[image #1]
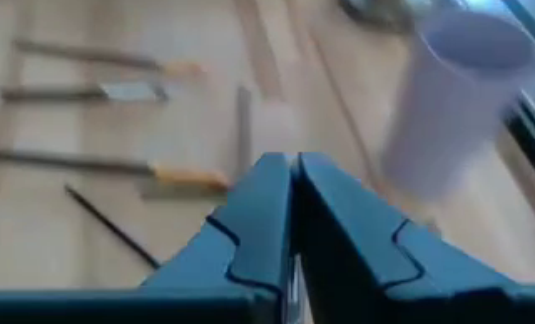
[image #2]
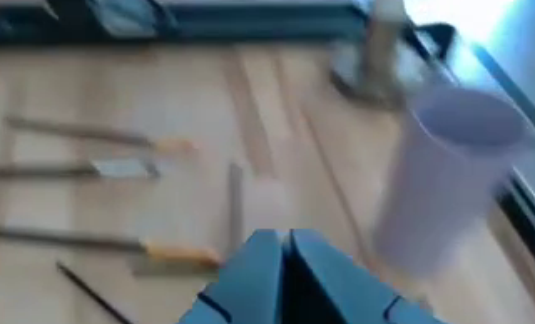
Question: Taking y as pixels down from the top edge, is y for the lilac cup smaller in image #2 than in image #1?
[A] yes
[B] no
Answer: [B]

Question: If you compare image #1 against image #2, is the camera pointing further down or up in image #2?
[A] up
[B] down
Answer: [A]

